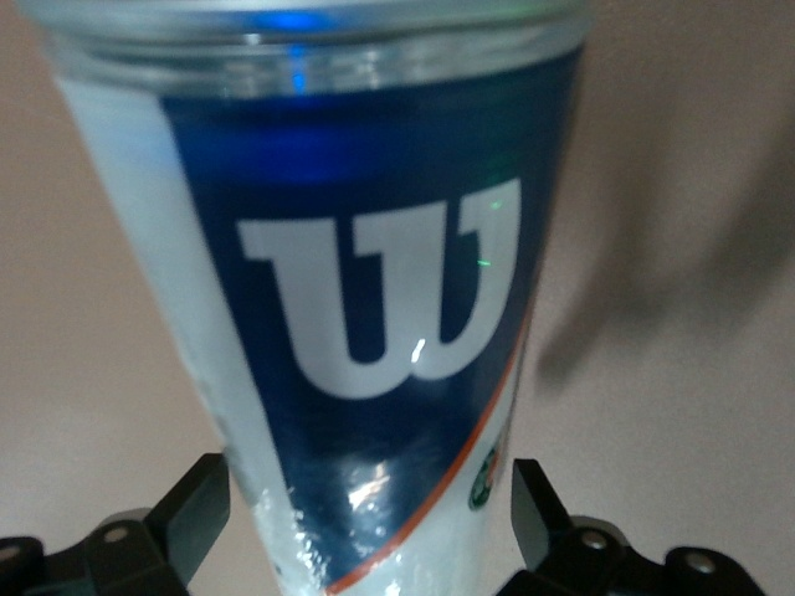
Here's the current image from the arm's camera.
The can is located 5.3in from the end effector's fingertips.
